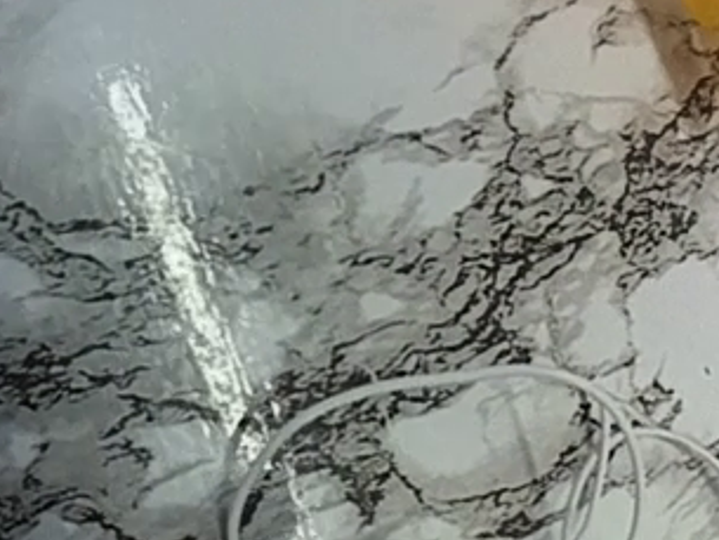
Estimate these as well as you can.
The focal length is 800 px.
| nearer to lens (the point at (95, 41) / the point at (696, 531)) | the point at (95, 41) |
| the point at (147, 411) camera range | 12.8 centimetres |
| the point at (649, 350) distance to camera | 16.3 centimetres |
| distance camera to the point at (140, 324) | 12.9 centimetres |
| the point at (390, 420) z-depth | 14.2 centimetres |
